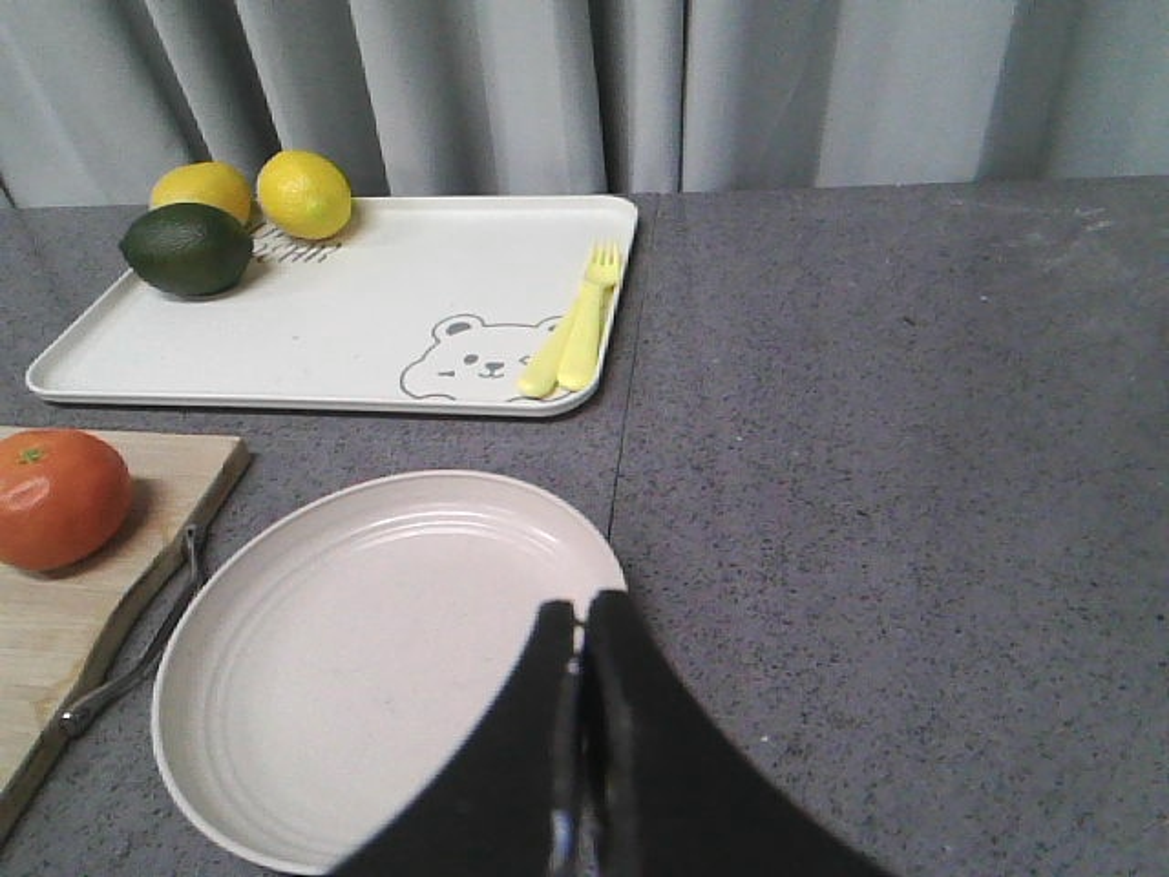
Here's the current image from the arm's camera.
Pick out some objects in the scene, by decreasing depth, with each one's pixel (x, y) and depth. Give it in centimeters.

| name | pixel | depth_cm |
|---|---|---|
| yellow lemon | [210, 183] | 69.3 |
| yellow lemon | [302, 192] | 67.2 |
| white bear tray | [424, 304] | 62.8 |
| yellow fork | [578, 366] | 53.8 |
| yellow spoon | [537, 377] | 53.7 |
| red tomato | [64, 494] | 42.1 |
| wooden cutting board | [61, 633] | 41.3 |
| white plate | [342, 656] | 40.4 |
| dark metal utensil | [73, 720] | 38.3 |

